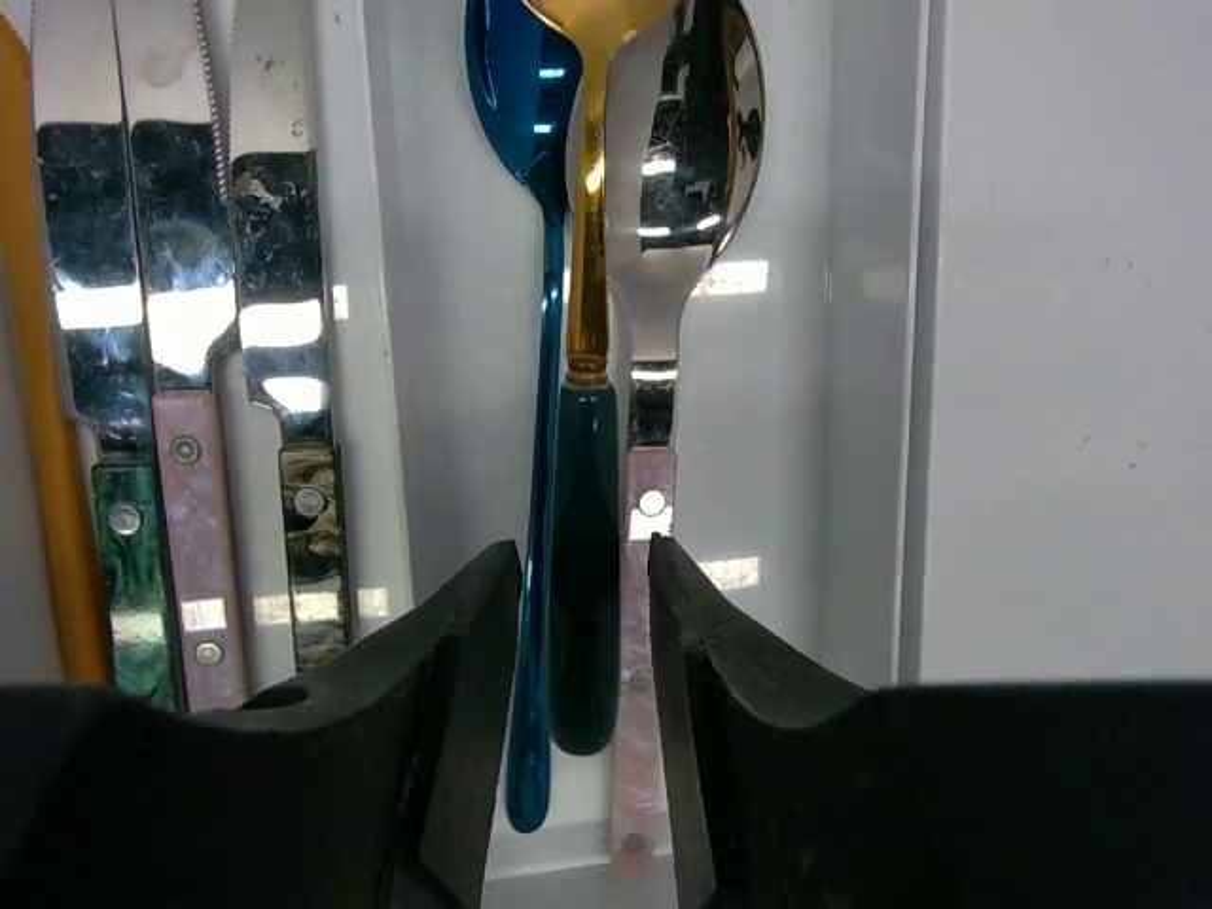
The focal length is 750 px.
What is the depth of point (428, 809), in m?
0.069
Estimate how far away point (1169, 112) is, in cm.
19.3
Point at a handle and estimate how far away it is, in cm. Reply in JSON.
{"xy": [124, 493], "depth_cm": 15.6}
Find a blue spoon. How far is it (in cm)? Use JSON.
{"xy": [523, 67], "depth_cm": 14.9}
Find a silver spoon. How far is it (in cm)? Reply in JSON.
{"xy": [688, 89], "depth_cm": 14.9}
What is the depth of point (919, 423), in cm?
19.7
